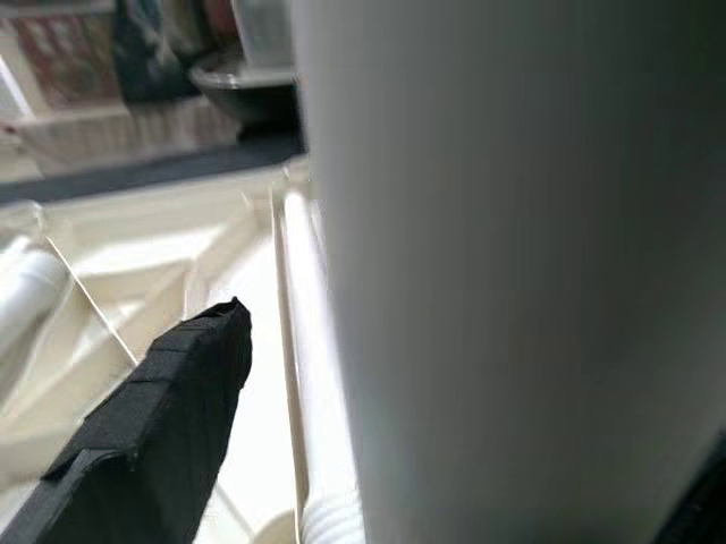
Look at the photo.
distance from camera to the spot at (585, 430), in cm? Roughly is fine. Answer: 5
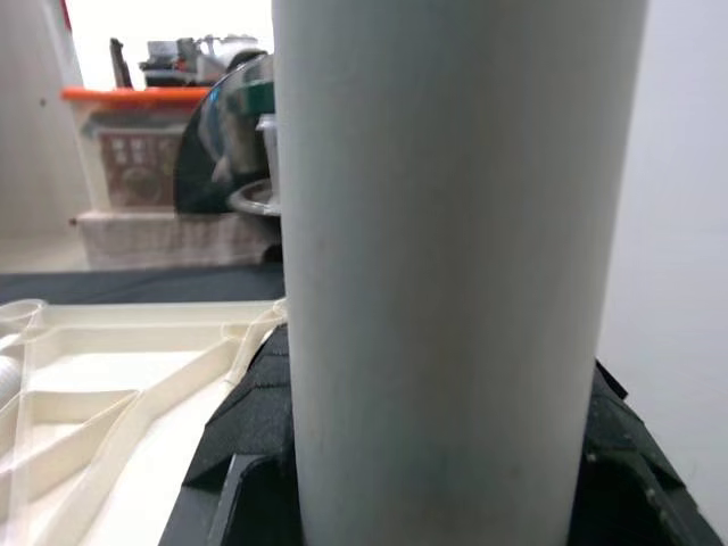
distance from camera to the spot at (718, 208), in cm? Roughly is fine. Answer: 23
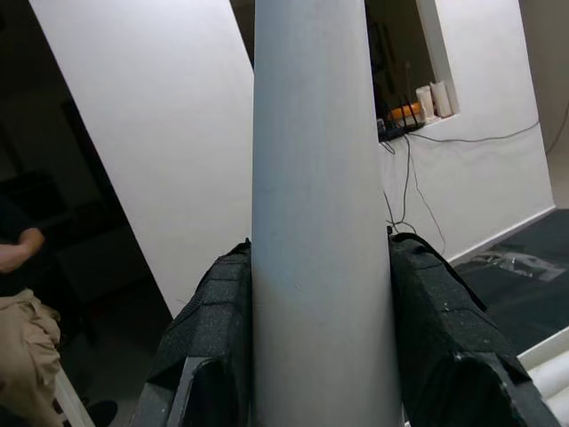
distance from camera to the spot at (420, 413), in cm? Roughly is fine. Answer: 7
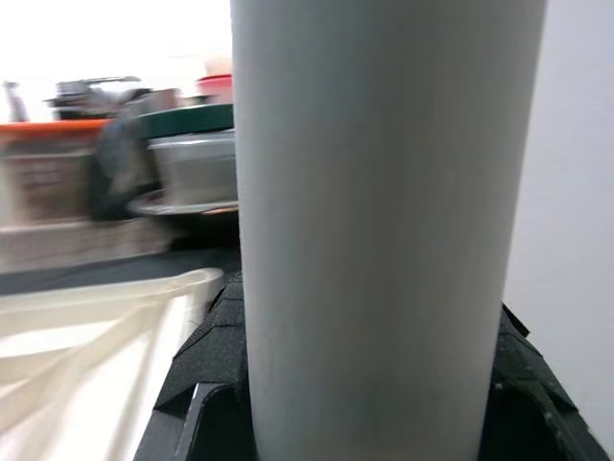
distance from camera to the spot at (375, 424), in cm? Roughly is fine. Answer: 6
